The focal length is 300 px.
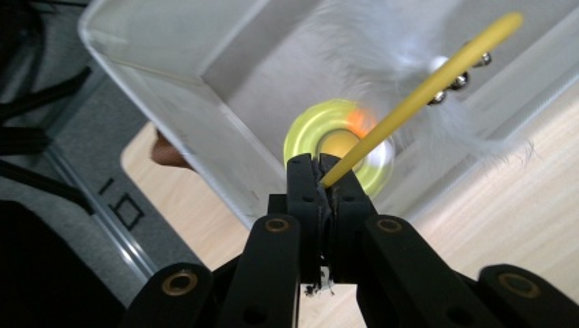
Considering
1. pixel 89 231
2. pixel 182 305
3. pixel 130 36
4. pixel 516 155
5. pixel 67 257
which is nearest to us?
pixel 182 305

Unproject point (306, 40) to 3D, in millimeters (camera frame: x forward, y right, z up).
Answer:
(381, 22, 159)

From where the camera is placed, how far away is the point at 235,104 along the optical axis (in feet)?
1.33

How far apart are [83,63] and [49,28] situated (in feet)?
0.71

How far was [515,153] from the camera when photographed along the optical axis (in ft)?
1.14

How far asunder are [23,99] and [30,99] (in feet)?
0.06

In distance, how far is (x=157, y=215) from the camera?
1.15 metres

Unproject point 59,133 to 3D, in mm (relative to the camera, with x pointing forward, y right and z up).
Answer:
(1209, -947, 128)

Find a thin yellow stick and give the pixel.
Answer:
(422,97)

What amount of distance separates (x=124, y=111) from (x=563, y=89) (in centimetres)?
126.1

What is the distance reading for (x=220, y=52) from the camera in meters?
0.40

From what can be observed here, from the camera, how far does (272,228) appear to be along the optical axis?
7.4 centimetres

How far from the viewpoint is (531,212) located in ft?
1.15

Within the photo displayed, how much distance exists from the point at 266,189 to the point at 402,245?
0.25 meters

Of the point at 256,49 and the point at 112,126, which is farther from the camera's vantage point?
the point at 112,126

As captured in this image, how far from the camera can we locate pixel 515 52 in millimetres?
336

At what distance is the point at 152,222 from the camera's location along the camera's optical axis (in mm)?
1155

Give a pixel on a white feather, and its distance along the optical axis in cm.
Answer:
(389, 62), 36.4 cm

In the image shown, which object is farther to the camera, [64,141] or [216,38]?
[64,141]
